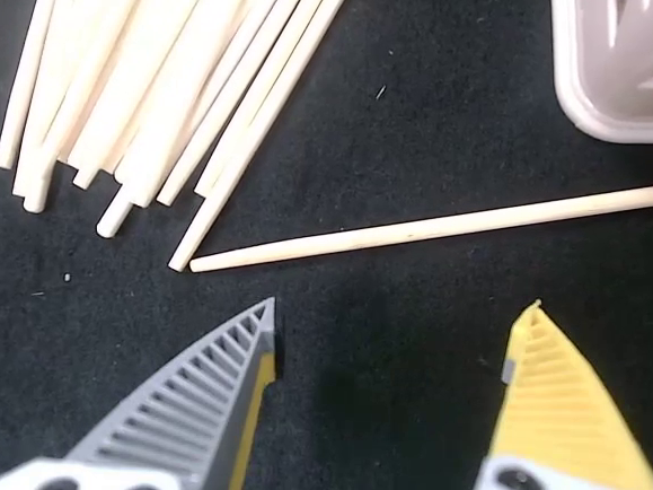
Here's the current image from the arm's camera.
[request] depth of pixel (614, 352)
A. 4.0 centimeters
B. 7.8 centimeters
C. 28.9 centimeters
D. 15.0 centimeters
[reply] D.
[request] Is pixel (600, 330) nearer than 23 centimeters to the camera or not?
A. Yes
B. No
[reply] A.
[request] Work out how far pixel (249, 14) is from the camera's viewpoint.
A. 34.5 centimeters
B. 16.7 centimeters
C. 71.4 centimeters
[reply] B.
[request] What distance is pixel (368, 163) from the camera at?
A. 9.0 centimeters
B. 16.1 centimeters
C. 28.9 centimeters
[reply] B.
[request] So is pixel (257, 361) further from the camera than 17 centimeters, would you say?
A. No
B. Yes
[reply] A.
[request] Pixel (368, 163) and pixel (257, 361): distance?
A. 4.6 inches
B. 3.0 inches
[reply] B.
